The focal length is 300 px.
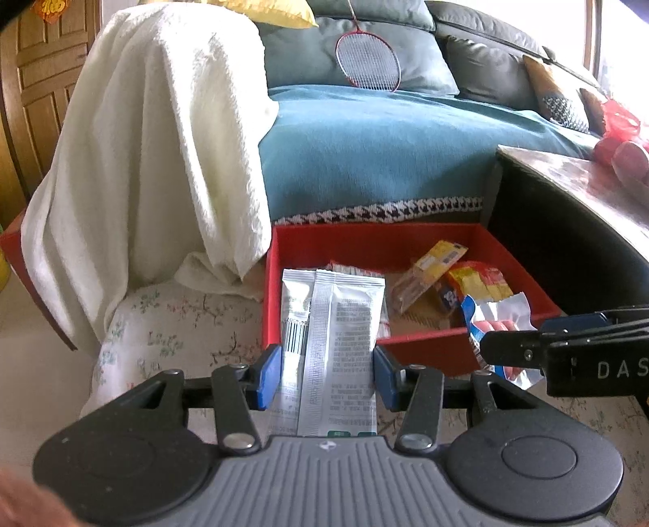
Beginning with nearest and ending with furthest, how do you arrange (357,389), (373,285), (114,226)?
(357,389) → (373,285) → (114,226)

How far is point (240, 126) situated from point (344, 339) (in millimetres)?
219

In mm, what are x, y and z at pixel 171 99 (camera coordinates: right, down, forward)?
(-136, -160, 203)

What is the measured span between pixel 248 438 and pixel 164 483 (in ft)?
0.076

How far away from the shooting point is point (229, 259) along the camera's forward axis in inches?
12.28

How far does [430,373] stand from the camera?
0.322ft

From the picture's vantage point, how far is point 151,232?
313mm

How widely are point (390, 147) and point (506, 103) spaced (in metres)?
1.034

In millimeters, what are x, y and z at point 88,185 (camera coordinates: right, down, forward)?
(-273, -111, 253)

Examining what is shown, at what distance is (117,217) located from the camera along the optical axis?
0.280 metres

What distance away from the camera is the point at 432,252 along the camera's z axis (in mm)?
357

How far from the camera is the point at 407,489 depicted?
4.6cm

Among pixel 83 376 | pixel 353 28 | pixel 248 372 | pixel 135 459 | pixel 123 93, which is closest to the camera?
pixel 135 459

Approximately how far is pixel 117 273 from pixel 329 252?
0.914 feet

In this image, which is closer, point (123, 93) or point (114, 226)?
point (123, 93)

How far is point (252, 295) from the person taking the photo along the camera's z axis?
1.121ft

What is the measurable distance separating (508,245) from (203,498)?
0.499 metres

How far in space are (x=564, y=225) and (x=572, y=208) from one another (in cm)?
3.0

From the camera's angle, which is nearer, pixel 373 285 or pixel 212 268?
pixel 373 285

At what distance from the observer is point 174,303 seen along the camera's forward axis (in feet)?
1.093

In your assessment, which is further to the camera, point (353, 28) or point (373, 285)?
point (353, 28)

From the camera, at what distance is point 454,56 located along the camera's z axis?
0.878m

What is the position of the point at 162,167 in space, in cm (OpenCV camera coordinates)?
(-16.7, -11.6, 25.7)
